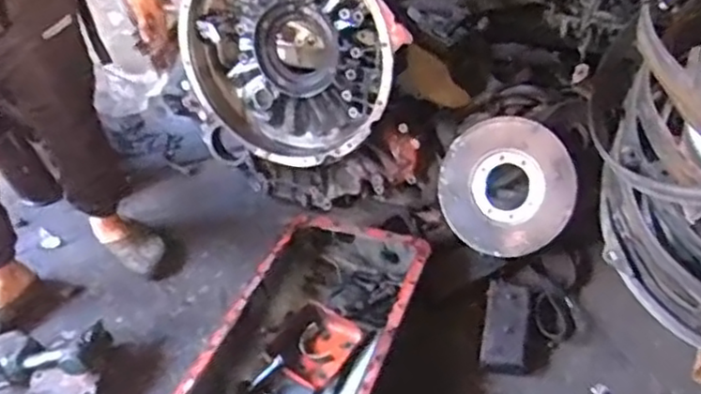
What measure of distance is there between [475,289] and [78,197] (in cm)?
97.7

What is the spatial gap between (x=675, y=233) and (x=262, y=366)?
36.51 inches

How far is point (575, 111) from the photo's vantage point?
1.58m

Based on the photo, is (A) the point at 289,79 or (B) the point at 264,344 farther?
(A) the point at 289,79

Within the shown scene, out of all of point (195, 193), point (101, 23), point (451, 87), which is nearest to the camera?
point (451, 87)

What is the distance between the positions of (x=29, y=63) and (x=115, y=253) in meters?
0.65

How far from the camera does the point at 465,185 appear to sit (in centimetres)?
168.9

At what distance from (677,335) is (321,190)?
98.0 centimetres

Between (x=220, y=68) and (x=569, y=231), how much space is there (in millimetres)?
1010

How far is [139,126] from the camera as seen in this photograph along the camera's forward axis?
2281 mm

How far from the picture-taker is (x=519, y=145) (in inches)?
63.04

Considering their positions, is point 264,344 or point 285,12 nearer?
point 264,344

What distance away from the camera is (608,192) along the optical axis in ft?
5.18

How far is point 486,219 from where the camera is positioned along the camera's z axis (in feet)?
5.49

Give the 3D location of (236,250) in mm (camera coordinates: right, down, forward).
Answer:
(-278, 140, 1812)

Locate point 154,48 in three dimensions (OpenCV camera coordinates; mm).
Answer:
(-366, -285, 1420)

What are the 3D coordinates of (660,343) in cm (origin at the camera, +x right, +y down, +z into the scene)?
(73.0, 34.6, 151.5)

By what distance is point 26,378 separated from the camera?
1645 mm

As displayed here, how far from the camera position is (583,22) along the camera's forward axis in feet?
6.20

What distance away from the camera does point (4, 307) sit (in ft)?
5.82

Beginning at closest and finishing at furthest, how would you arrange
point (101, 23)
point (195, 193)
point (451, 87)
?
point (451, 87) < point (195, 193) < point (101, 23)

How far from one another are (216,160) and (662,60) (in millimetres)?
1223

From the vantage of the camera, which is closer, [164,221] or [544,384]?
[544,384]
